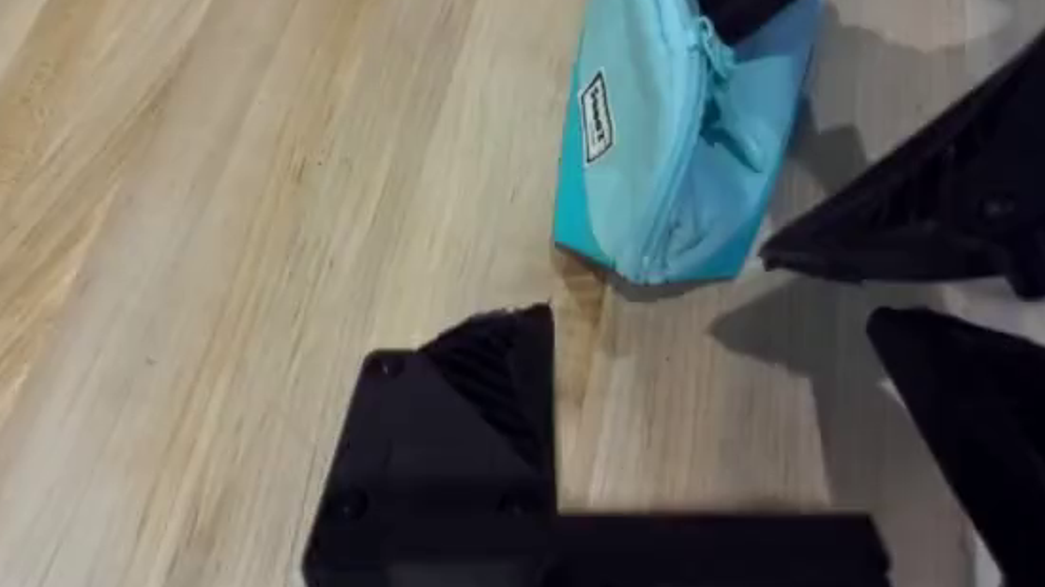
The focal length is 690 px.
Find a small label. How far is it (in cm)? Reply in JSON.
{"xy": [593, 99], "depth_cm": 24.8}
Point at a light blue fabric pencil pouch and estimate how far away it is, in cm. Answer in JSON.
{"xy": [683, 109], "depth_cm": 21.4}
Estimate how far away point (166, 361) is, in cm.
28.4
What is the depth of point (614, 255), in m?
0.236
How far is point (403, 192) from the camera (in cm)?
30.4
